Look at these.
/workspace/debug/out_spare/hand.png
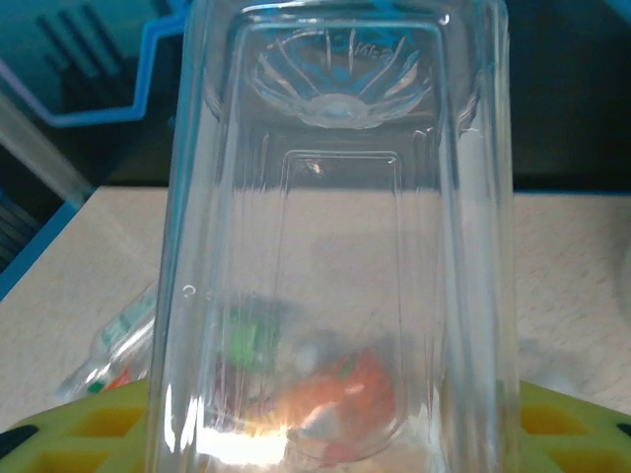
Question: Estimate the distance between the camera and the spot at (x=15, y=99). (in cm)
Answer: ~64.1 cm

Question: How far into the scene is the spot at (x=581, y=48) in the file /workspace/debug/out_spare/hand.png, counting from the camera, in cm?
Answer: ~34.7 cm

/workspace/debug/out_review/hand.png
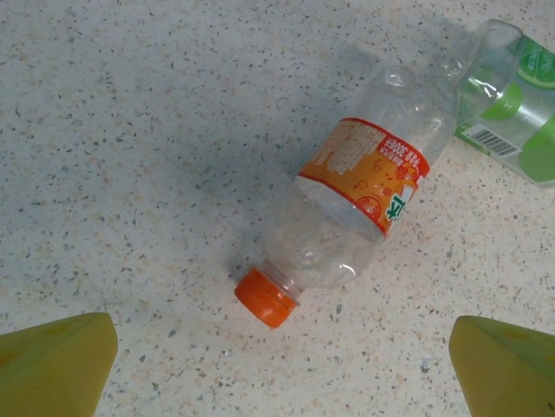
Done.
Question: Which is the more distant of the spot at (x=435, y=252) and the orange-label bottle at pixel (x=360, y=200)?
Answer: The spot at (x=435, y=252)

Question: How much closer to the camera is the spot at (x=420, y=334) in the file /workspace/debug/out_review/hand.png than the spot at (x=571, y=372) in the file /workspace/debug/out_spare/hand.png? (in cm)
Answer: 12.8 cm

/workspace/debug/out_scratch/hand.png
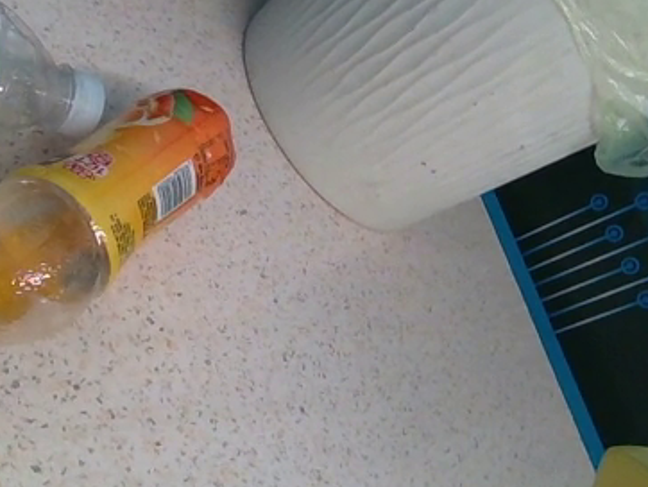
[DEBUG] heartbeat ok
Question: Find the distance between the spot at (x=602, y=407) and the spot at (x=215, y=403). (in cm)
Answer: ~52.7 cm

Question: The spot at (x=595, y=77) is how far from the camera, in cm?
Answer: ~43.1 cm

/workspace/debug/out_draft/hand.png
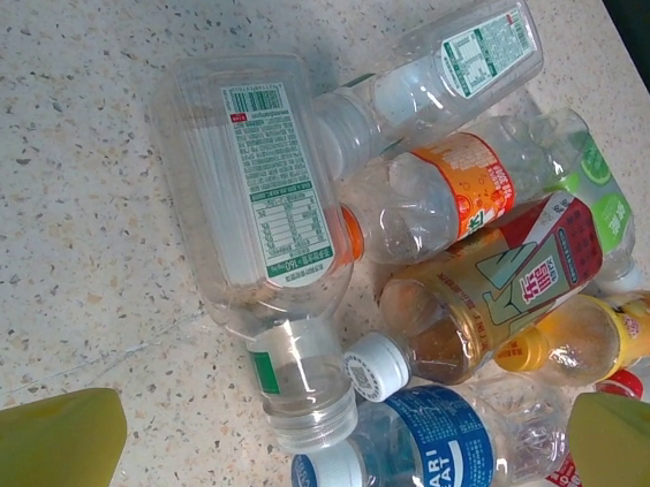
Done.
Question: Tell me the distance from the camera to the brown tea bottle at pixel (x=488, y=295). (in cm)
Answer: ~22.0 cm

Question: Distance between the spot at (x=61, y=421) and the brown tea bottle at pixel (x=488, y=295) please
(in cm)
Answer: ~19.1 cm

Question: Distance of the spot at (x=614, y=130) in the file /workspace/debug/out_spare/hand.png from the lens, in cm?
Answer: ~39.4 cm

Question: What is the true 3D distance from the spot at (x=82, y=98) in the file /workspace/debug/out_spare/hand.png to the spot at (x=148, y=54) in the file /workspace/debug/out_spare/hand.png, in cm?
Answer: ~17.8 cm

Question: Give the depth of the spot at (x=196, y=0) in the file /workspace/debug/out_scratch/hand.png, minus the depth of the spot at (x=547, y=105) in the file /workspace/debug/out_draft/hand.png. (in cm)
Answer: 14.0 cm

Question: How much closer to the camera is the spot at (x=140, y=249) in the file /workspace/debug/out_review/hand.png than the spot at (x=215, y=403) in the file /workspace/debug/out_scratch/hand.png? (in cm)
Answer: 17.2 cm

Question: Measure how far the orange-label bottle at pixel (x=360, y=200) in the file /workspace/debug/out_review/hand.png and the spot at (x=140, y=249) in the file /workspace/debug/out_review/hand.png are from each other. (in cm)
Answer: ~12.0 cm

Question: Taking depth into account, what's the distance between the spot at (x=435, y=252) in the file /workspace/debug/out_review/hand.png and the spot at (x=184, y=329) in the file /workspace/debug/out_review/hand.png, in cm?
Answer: ~16.2 cm

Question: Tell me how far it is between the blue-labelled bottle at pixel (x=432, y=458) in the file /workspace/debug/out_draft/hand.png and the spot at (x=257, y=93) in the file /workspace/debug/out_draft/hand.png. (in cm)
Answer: ~16.9 cm

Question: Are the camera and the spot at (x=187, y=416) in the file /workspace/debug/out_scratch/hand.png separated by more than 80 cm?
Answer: No

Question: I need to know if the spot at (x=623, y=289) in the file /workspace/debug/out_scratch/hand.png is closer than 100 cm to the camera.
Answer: Yes

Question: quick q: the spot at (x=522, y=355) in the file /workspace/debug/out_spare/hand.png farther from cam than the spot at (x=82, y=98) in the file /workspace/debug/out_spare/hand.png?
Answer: No

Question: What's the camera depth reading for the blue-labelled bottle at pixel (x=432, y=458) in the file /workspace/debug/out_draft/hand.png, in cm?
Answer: ~19.5 cm

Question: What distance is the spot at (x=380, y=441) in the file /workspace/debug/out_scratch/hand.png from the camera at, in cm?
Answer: ~44.9 cm

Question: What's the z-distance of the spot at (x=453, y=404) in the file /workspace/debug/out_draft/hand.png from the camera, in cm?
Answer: ~22.2 cm

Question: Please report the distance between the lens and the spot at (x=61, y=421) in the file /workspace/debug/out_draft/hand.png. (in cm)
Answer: ~7.6 cm

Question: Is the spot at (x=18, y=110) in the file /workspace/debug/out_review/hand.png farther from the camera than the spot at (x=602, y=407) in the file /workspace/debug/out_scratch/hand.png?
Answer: No

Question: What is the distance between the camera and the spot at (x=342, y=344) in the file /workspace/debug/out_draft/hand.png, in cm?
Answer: ~24.8 cm

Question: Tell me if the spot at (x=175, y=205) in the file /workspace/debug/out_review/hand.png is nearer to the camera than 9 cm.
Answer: No

